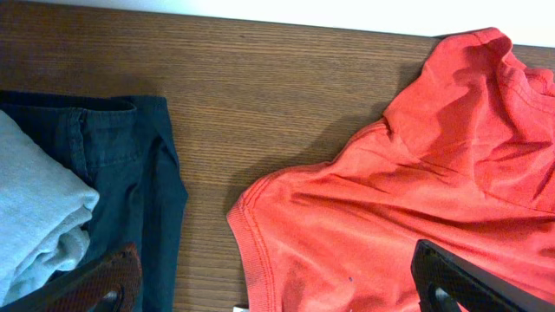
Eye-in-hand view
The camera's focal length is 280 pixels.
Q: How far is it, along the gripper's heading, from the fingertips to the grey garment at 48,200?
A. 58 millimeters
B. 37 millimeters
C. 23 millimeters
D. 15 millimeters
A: A
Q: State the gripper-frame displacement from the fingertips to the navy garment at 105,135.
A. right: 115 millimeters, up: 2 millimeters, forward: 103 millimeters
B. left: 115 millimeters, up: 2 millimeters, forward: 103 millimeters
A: B
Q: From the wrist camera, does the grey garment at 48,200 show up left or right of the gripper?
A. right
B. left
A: B
